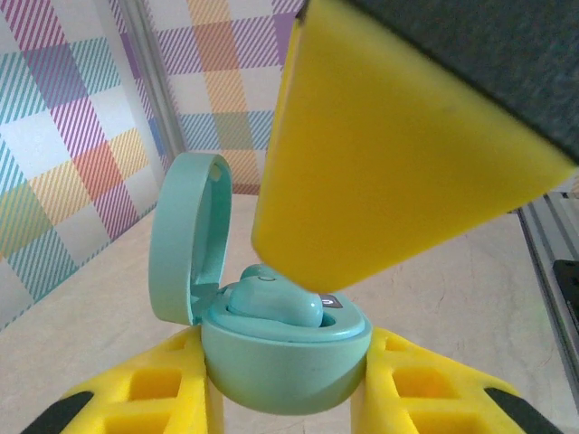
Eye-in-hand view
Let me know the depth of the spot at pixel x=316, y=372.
64 mm.
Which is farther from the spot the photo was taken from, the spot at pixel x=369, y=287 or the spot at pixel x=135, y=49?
The spot at pixel x=135, y=49.
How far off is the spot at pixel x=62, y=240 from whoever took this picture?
616 mm.
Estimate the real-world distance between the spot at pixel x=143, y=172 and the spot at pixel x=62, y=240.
236 mm.
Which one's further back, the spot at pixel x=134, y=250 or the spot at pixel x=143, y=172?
The spot at pixel x=143, y=172.
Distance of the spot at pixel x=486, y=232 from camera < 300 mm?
No.
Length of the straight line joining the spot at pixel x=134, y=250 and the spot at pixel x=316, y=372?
650 mm.
